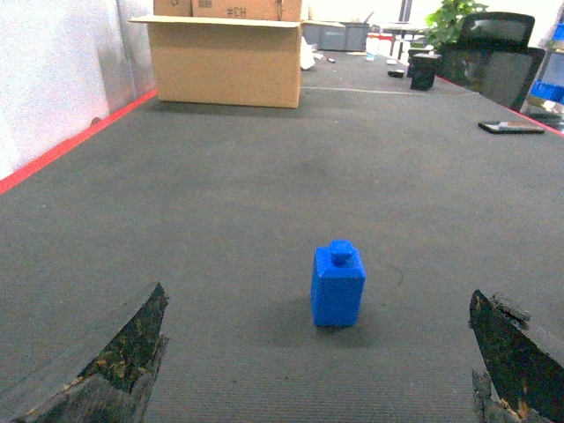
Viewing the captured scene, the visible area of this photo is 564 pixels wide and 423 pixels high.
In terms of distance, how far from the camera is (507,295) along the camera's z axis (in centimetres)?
42.5

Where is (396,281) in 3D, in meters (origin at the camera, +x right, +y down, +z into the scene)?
(0.131, 0.076, 0.438)

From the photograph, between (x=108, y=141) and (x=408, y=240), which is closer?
(x=408, y=240)

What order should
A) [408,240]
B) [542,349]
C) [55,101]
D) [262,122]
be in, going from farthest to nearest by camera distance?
[262,122] → [55,101] → [408,240] → [542,349]

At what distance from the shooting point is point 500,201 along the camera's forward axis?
0.646 metres

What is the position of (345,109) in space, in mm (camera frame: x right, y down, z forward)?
(186, -368, 1181)

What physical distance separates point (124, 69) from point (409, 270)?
108.4 centimetres

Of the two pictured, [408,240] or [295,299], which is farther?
[408,240]

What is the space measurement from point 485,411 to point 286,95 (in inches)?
44.71

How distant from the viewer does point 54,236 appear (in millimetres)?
497

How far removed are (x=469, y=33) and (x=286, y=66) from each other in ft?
4.236

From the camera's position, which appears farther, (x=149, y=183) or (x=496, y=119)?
(x=496, y=119)

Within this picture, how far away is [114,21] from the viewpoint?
1036mm

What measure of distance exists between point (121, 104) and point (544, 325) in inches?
46.22

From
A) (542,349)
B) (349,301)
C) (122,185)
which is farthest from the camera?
(122,185)

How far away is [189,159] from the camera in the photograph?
2.491ft

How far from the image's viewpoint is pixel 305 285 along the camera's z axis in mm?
428

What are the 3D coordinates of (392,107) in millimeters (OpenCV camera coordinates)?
(357, -392, 1236)

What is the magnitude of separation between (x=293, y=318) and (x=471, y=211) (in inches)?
15.65

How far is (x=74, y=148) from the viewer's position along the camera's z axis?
0.788 meters

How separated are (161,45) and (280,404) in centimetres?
110.0

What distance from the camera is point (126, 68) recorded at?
1.129 m

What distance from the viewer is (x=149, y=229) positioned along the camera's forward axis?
1.714 ft
